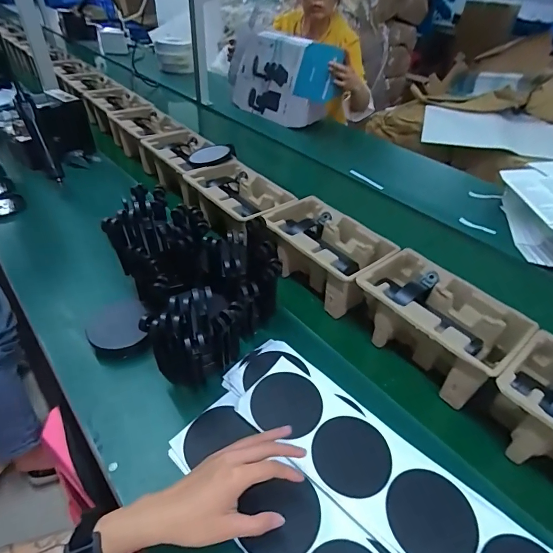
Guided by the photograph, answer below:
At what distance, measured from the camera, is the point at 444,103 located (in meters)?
2.07

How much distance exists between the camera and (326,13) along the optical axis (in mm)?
1512

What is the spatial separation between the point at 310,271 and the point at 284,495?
15.35 inches

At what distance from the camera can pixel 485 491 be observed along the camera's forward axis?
440 mm

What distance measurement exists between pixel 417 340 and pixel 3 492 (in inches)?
46.43

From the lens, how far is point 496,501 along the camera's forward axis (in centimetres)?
43.0

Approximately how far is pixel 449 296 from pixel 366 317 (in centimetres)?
13.8

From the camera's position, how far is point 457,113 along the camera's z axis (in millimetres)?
2013

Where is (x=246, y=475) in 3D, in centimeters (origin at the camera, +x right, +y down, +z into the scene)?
(-2.9, 19.3, 35.6)

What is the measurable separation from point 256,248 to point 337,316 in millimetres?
205

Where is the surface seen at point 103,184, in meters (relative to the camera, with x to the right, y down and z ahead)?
(-0.444, -0.237, 0.943)

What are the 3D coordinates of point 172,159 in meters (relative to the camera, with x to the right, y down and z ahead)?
(-0.242, -0.271, 0.852)

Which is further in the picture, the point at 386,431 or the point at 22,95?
the point at 22,95

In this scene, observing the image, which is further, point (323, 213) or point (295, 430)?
point (323, 213)

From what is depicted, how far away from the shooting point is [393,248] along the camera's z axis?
2.117ft

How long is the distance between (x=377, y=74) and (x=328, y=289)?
234.3 centimetres

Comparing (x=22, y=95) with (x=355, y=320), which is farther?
(x=22, y=95)

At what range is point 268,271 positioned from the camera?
1.735 ft

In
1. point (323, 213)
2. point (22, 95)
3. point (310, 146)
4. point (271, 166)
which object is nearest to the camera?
point (323, 213)

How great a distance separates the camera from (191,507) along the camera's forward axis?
341 millimetres

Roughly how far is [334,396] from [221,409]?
6.11 inches

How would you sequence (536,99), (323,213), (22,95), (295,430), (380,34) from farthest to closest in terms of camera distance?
1. (380,34)
2. (536,99)
3. (22,95)
4. (323,213)
5. (295,430)

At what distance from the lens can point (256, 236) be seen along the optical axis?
0.54 meters
